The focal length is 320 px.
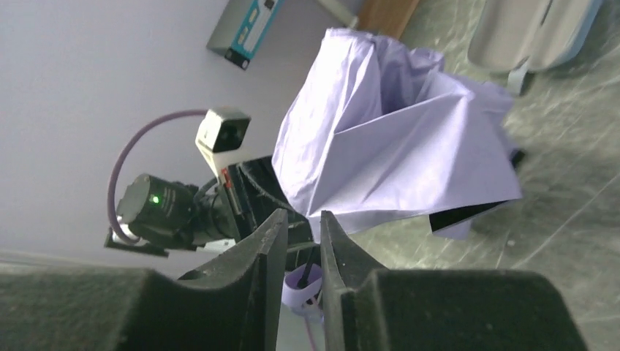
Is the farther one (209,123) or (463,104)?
(209,123)

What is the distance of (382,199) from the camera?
0.630 feet

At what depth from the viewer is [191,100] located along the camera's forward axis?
2.539 ft

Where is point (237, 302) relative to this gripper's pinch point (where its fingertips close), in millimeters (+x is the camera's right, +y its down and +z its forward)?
(-7, 2, -97)

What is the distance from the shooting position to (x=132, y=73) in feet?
2.319

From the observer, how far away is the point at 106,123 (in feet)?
2.321

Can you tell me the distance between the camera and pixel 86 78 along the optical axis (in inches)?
26.54

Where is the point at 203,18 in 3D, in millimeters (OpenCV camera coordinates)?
(-265, -367, 743)

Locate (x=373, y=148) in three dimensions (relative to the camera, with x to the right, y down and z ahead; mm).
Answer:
(36, -16, 196)

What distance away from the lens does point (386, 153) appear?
0.196m

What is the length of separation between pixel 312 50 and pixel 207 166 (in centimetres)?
42.6

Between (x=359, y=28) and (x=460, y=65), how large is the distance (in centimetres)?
37.8

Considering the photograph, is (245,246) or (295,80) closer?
(245,246)

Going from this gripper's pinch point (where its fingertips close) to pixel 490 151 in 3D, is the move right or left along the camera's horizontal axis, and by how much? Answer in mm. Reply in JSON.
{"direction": "right", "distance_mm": 106}

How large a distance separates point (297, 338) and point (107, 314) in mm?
723

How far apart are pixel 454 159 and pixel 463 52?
1.485 ft

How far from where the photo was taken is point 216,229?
0.354 meters

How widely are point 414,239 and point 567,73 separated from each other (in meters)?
0.303

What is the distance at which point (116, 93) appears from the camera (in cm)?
70.3

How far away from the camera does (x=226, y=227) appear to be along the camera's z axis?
34.5 cm

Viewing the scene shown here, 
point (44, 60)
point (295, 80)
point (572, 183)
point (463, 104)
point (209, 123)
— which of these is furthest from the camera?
point (295, 80)

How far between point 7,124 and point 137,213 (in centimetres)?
57.0

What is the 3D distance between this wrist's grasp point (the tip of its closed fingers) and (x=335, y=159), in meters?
0.060

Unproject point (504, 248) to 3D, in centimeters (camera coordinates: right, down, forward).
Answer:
(23.6, 9.3, 39.3)

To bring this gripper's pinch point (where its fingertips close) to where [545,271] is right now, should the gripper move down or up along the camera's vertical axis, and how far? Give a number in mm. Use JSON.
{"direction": "down", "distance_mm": 90}

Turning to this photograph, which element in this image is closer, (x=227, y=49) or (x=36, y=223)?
(x=227, y=49)

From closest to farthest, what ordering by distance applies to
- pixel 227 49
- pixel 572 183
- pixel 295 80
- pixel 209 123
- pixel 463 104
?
pixel 463 104, pixel 209 123, pixel 572 183, pixel 227 49, pixel 295 80
